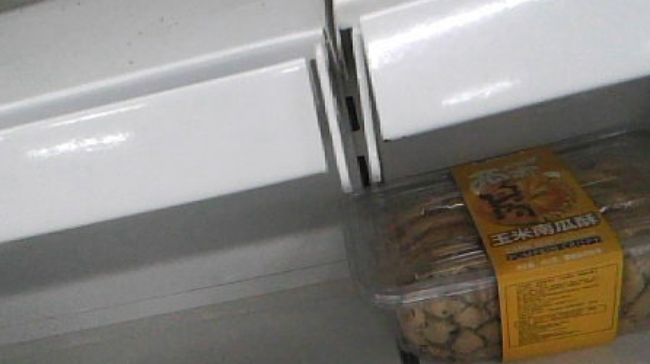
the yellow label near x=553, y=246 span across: 0.072 meters
